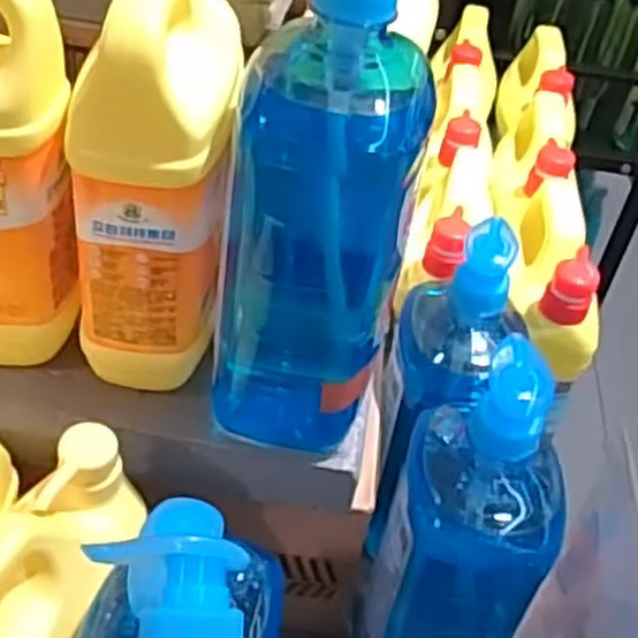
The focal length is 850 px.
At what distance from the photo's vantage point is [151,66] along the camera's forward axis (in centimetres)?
34.9

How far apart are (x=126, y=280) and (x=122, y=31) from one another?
127 millimetres

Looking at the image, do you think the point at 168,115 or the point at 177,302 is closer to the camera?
the point at 168,115

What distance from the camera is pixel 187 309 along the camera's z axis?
17.38 inches

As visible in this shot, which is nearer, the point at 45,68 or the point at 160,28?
the point at 160,28

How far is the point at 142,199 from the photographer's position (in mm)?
388

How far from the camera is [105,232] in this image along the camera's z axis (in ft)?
1.32

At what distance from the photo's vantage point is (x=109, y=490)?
1.442 feet

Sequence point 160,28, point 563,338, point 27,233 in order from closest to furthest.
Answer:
1. point 160,28
2. point 27,233
3. point 563,338

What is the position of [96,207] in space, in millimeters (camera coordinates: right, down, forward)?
(-104, -52, 393)

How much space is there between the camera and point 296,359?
465 millimetres

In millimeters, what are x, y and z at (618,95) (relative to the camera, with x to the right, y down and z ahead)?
(354, -265, 1035)

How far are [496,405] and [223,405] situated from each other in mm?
146

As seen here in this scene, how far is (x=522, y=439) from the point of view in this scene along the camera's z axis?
0.45 metres

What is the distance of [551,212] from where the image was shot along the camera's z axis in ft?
2.09

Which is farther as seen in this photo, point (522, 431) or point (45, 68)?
point (522, 431)

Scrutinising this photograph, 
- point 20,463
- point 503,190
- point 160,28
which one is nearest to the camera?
point 160,28

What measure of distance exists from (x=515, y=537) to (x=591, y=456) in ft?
5.79

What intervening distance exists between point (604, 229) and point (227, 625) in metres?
0.98

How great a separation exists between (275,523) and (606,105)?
0.75 m

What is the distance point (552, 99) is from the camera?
0.79m

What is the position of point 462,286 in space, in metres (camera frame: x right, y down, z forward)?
(0.088, -0.020, 0.531)

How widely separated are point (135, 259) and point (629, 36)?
0.78 meters
